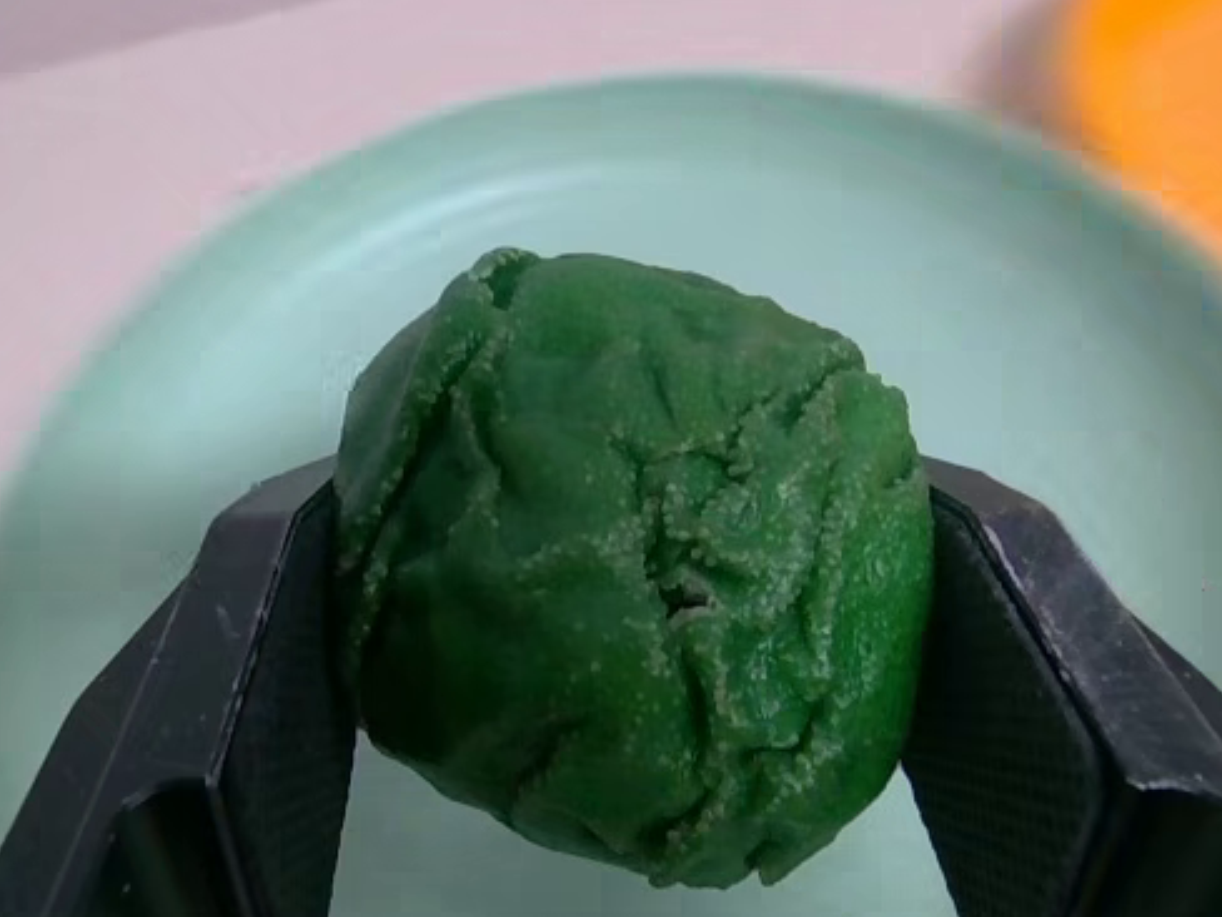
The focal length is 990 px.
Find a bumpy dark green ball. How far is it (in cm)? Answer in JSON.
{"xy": [634, 577], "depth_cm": 7.0}
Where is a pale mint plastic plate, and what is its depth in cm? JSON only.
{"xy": [1067, 352], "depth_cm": 16.1}
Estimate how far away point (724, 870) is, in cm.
7.5
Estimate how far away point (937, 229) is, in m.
0.185
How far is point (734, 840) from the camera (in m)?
0.072
